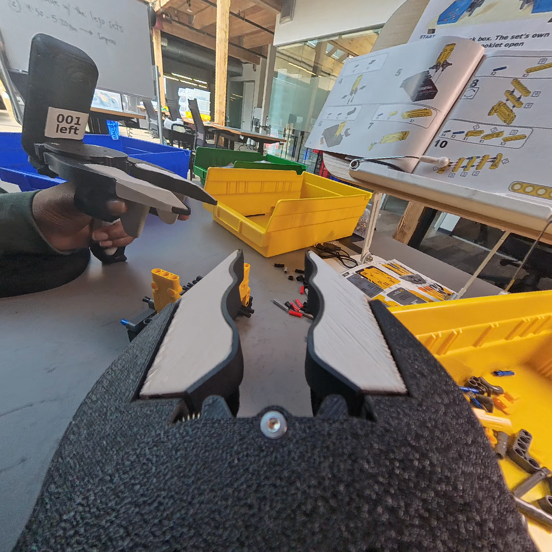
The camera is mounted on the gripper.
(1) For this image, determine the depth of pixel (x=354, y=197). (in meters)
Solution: 0.448
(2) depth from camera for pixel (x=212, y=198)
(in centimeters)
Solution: 25.9
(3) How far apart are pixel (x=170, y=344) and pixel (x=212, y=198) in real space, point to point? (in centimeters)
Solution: 21.7
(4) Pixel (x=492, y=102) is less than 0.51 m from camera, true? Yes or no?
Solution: Yes.
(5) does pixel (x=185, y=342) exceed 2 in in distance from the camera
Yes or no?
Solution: Yes.
